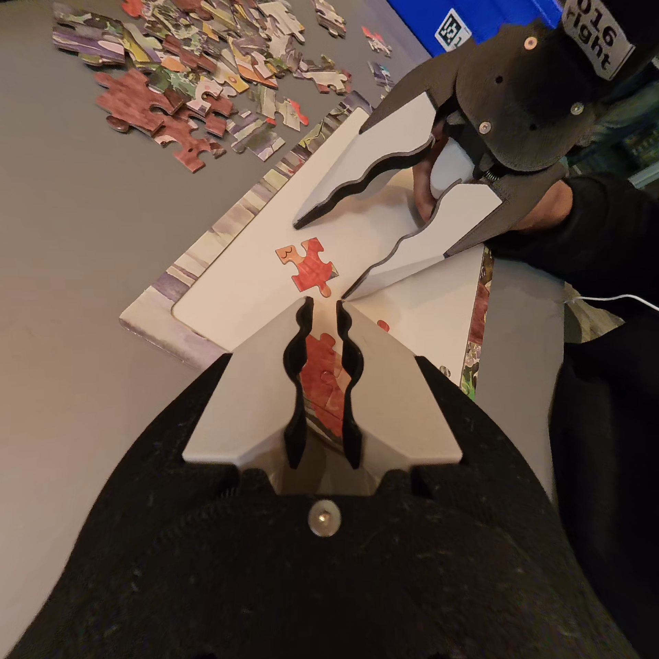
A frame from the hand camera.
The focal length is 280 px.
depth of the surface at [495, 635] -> approx. 3.8 cm
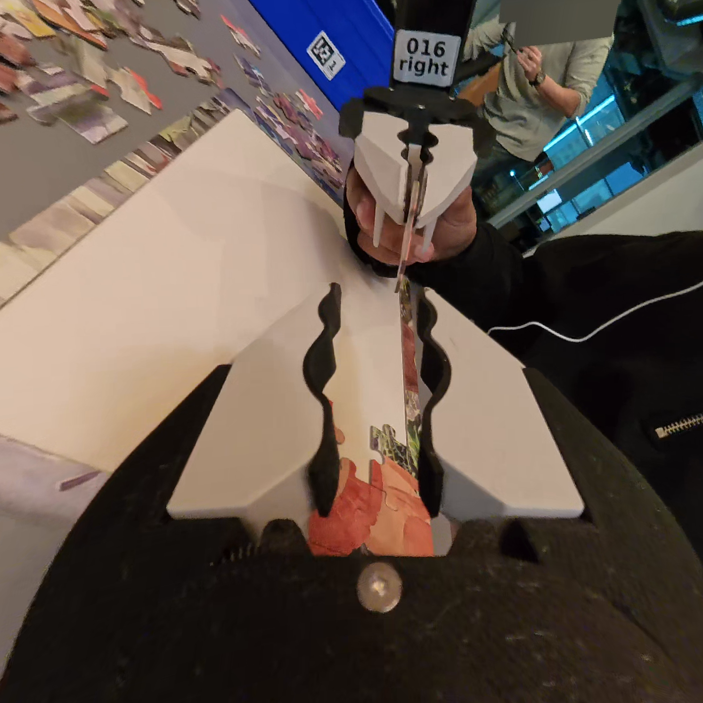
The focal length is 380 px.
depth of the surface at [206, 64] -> approx. 27.6 cm
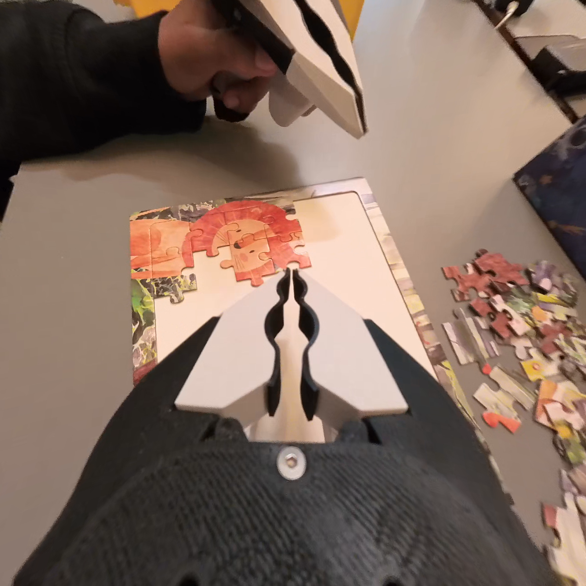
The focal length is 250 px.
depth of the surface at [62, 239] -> approx. 20.2 cm
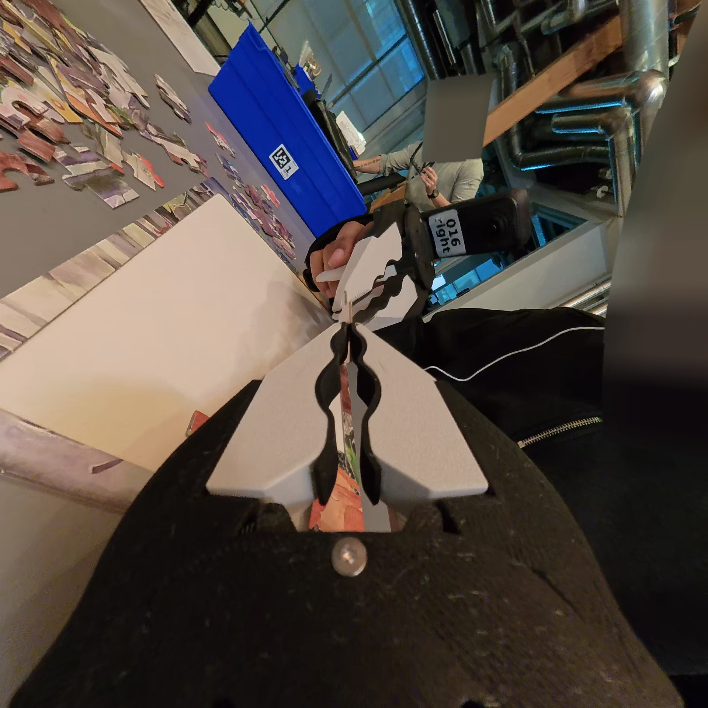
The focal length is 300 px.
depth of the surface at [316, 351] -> approx. 10.9 cm
